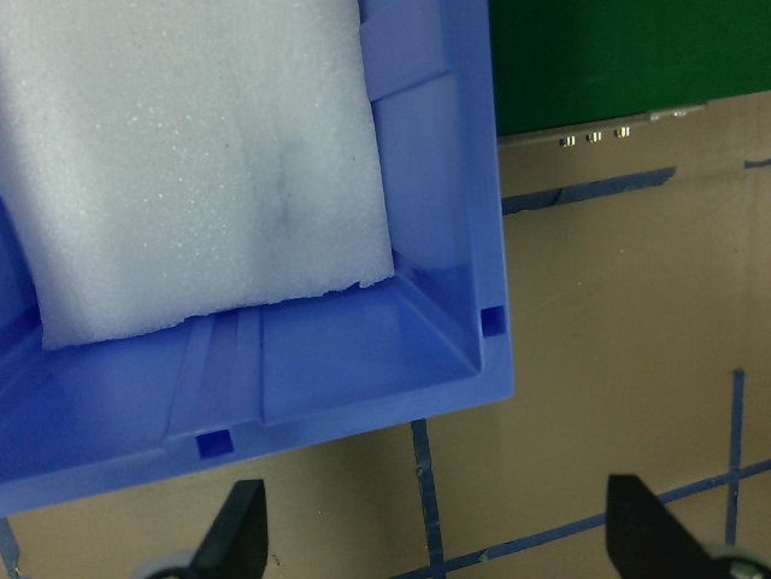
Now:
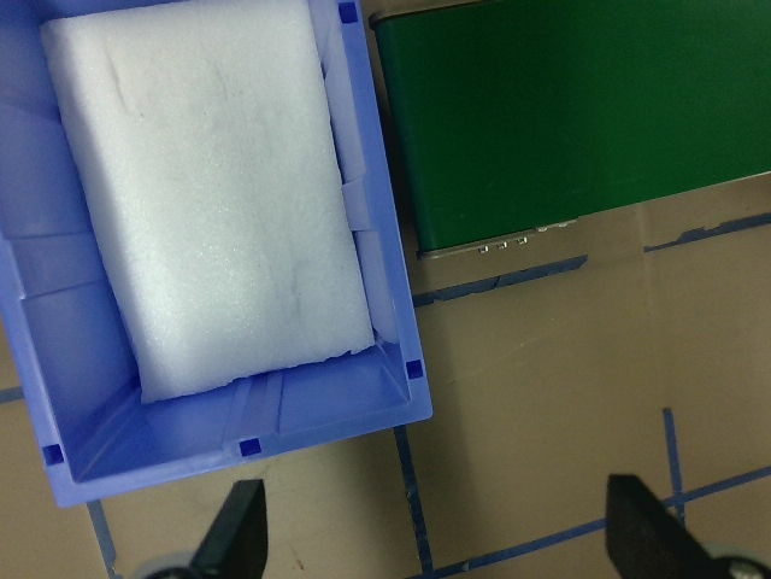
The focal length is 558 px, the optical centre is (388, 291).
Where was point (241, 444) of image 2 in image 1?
[200, 439]
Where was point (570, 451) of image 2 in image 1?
[621, 419]
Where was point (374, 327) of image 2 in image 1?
[396, 249]
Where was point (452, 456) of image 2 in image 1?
[478, 424]
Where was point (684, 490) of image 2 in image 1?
[743, 465]
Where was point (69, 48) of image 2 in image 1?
out of view
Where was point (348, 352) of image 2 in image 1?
[356, 285]
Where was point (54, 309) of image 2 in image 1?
out of view
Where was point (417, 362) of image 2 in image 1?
[499, 310]
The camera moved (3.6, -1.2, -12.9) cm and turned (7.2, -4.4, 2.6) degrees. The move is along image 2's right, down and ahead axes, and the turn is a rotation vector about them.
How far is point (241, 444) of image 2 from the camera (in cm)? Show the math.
In image 1: (200, 439)
Lens distortion: small
Without the rotation = (200, 439) rotated by (-7.2, 4.4, -2.6) degrees = (248, 520)
Disparity in y = 520 - 444 = 76 px
Pixels from centre = 520 - 291 = 229 px
Depth = (focal length * move down - pixels from centre * move ahead) / disparity = (558 * (-1.2) - 229 * (-12.9)) / 76 = (-669.6 - (-2954.1)) / 76 = 2284.5 / 76 = 30.1 cm
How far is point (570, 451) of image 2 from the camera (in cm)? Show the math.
In image 1: (621, 419)
Lens distortion: small
Without the rotation = (621, 419) rotated by (-7.2, 4.4, -2.6) degrees = (691, 489)
Disparity in x = 691 - 570 = 121 px
Pixels from centre = 691 - 388 = 303 px
Depth = (focal length * move right - pixels from centre * move ahead) / disparity = (558 * 3.6 - 303 * (-12.9)) / 121 = (2008.8 - (-3908.7)) / 121 = 5917.5 / 121 = 48.9 cm
